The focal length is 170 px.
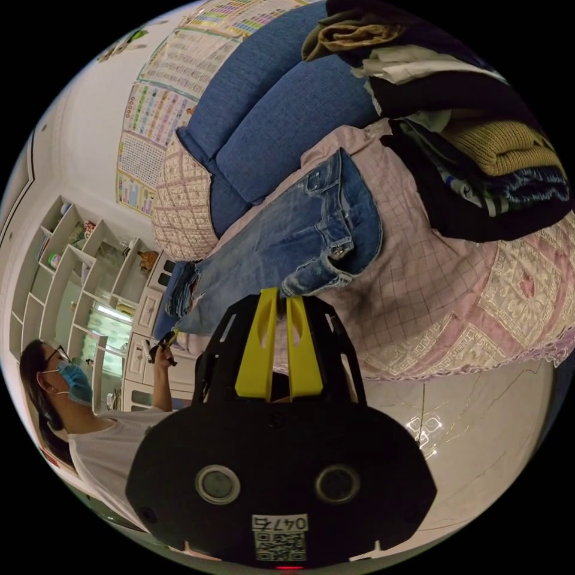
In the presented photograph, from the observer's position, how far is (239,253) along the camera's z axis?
0.809 m

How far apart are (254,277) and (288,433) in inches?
20.62

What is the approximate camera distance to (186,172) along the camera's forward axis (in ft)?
2.516

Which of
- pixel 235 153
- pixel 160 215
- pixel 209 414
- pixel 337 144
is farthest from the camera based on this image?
pixel 160 215

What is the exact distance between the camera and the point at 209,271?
114.9cm

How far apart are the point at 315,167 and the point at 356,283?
20.68 inches

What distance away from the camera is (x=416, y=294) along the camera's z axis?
21.4 cm

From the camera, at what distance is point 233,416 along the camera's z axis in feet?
0.147

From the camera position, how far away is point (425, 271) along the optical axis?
214 millimetres

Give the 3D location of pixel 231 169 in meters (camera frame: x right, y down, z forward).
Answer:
(-0.303, -0.629, 0.708)

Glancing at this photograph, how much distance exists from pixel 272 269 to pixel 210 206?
0.792 m

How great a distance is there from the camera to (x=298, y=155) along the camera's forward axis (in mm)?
579

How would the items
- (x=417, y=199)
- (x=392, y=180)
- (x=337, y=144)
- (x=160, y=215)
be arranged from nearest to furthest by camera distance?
1. (x=417, y=199)
2. (x=392, y=180)
3. (x=337, y=144)
4. (x=160, y=215)

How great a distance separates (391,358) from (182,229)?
151.3 centimetres

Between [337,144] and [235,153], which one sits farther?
[235,153]

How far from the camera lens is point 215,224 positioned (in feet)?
3.425

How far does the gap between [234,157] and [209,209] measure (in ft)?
1.329

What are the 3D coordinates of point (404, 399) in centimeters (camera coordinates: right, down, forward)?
(56.0, 52.9, 60.5)

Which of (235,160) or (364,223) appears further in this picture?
(235,160)

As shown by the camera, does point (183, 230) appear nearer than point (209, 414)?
No

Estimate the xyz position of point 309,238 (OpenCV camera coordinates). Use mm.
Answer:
(50, -132, 411)

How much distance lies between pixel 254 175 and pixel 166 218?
965 mm

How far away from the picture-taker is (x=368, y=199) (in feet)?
1.068
